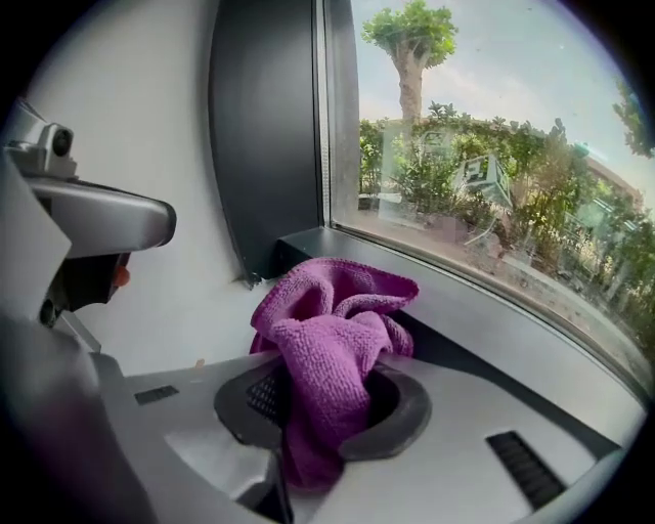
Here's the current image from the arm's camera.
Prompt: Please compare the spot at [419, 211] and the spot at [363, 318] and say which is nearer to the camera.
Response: Between the spot at [419, 211] and the spot at [363, 318], the one more in the foreground is the spot at [363, 318].

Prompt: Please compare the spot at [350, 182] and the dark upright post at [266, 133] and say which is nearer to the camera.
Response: Between the spot at [350, 182] and the dark upright post at [266, 133], the one more in the foreground is the dark upright post at [266, 133].

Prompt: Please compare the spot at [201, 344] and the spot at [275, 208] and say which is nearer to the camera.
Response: Between the spot at [201, 344] and the spot at [275, 208], the one more in the foreground is the spot at [201, 344].

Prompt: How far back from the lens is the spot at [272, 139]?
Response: From the viewpoint of this photo, the spot at [272, 139] is 128 millimeters away.

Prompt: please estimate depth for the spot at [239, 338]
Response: Relative to the camera, the spot at [239, 338] sits at a depth of 124 millimeters.

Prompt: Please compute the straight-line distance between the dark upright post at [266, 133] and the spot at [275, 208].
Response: In the real scene, the dark upright post at [266, 133] and the spot at [275, 208] are separated by 80 millimeters, point to point.

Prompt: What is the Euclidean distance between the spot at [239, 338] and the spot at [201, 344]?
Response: As the crow flies, the spot at [239, 338] to the spot at [201, 344] is 42 millimeters.

